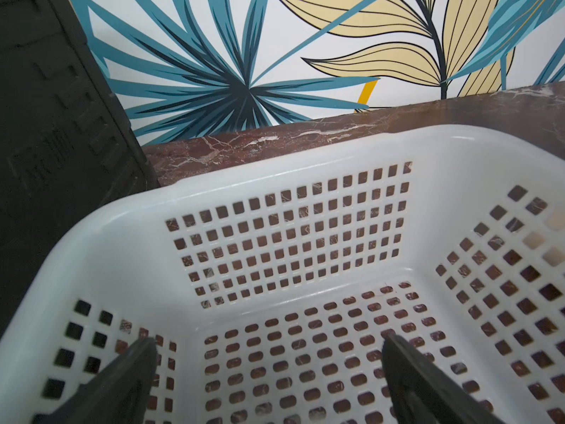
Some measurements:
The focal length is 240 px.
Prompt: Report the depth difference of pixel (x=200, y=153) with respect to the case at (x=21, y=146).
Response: ~24.1 cm

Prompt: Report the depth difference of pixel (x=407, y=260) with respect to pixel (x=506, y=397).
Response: ~6.0 cm

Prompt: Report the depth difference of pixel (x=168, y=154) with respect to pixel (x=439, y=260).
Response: ~17.2 cm

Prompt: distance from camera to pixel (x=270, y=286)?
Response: ~19.1 cm

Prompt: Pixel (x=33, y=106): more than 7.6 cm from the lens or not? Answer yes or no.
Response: yes

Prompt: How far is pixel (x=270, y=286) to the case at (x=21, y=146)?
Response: ~17.6 cm

